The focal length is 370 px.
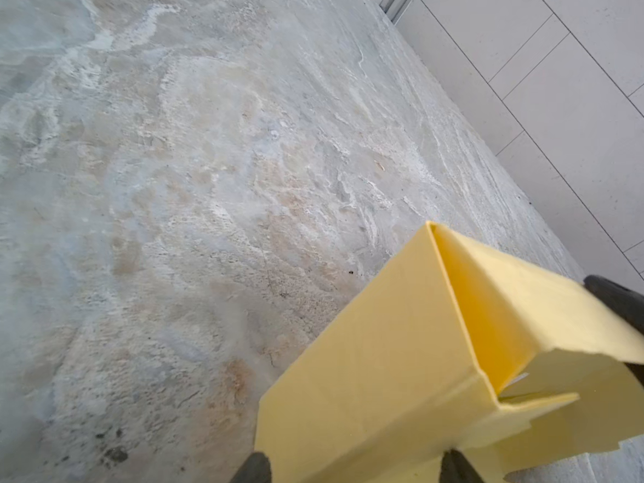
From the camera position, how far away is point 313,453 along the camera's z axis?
3.78 inches

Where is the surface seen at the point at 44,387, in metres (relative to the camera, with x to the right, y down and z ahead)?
(-0.082, 0.041, 0.115)

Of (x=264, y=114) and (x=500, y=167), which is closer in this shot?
(x=264, y=114)

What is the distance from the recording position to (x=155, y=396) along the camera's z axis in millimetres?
129

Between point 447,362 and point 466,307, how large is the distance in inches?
0.49

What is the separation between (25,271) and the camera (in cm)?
13.1

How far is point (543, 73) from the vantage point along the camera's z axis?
0.56m

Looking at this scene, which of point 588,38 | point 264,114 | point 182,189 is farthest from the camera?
point 588,38

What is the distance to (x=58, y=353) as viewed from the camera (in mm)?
122

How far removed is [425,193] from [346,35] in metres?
0.23

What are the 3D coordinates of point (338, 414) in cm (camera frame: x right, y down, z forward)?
(0.5, 4.2, 9.3)

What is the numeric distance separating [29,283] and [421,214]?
0.26 metres

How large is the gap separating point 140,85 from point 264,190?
0.08m

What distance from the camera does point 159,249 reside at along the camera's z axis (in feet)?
0.53

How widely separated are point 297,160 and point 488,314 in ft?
0.65

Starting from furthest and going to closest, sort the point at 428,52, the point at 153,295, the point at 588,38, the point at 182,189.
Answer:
1. the point at 428,52
2. the point at 588,38
3. the point at 182,189
4. the point at 153,295

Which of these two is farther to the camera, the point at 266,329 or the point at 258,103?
the point at 258,103

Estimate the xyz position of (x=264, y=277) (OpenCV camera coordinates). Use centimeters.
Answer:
(-2.7, 1.7, 18.3)

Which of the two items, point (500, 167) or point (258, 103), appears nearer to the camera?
point (258, 103)

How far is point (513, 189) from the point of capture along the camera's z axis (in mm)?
520

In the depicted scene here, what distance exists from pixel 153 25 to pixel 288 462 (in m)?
0.25

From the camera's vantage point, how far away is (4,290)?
124mm

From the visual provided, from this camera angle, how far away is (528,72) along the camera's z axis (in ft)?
1.89
